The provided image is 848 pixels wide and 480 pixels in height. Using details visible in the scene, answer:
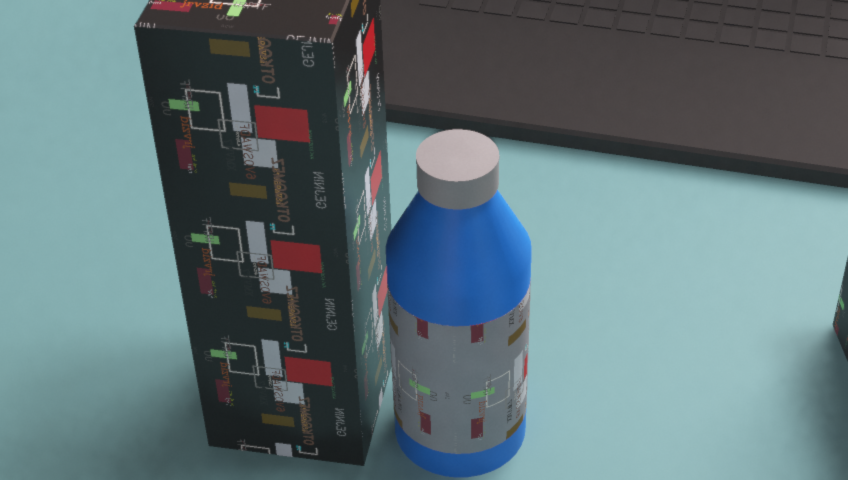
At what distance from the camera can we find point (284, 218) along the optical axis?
0.538 meters

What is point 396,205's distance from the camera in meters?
0.748

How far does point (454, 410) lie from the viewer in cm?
59.0

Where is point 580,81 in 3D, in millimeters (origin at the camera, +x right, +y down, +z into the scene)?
(83, -85, 803)

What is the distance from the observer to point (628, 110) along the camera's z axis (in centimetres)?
78.2

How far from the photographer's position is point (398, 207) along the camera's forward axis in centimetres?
74.7

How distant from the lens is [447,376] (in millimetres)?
578

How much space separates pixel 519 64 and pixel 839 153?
0.578ft

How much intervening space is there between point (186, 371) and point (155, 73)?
0.650 feet

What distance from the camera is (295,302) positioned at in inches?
22.26

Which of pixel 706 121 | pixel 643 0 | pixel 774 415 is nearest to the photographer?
pixel 774 415

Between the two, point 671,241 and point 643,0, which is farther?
point 643,0

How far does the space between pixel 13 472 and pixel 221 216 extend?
0.165m

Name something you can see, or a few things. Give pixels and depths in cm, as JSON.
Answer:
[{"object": "box", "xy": [277, 213], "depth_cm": 53.7}]

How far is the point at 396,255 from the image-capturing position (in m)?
0.561

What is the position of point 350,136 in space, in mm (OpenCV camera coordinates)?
(-26, -36, 526)

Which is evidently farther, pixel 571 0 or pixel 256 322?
pixel 571 0

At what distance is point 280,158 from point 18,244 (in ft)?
0.856
